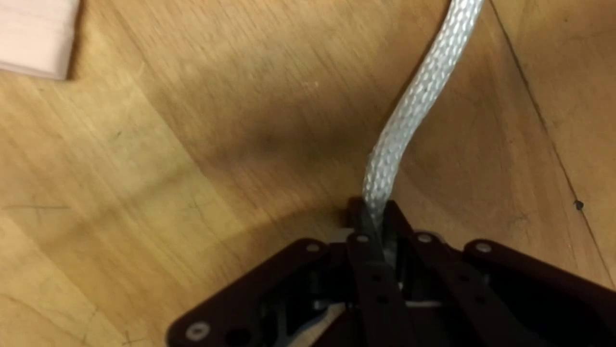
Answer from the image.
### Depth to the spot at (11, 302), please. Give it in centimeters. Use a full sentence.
The camera sees the spot at (11, 302) at a depth of 15.8 cm.

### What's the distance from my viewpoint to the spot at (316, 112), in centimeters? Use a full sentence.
Looking through the camera, the spot at (316, 112) is about 16.1 cm away.

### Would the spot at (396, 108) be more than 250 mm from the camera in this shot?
No

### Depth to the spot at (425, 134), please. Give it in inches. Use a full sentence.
Looking through the camera, the spot at (425, 134) is about 6.7 in away.

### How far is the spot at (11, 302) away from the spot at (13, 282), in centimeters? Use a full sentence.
Going straight from the spot at (11, 302) to the spot at (13, 282) covers 1.0 cm.

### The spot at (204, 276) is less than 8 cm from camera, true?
No

